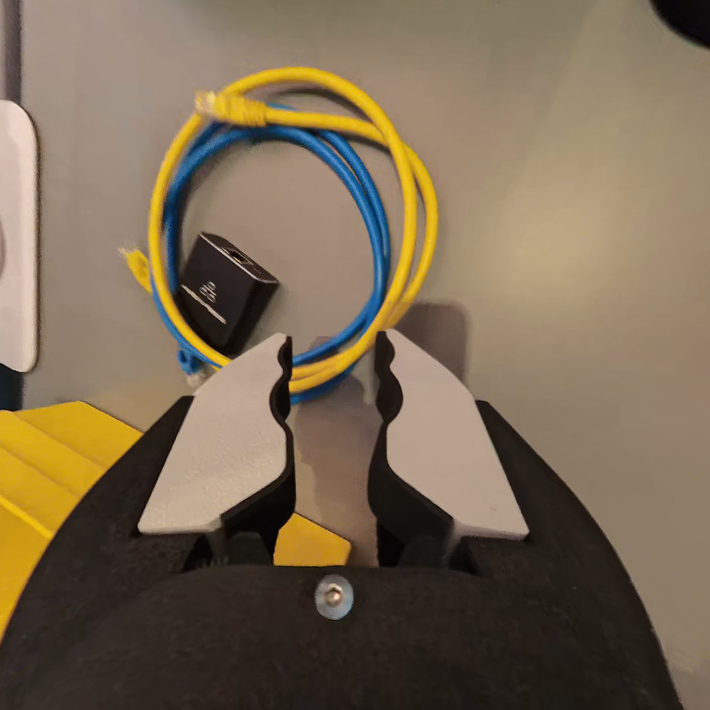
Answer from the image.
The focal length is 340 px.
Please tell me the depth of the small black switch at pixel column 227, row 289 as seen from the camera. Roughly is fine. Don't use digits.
Eight inches.

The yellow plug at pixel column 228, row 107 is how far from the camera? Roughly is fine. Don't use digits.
Seven inches.

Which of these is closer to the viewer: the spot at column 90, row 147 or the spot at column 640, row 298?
The spot at column 640, row 298.

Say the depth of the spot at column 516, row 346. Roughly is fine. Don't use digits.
Seven inches.

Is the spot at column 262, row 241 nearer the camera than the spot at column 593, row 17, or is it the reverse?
The spot at column 593, row 17.

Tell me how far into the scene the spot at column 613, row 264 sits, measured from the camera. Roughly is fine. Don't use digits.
Six inches.

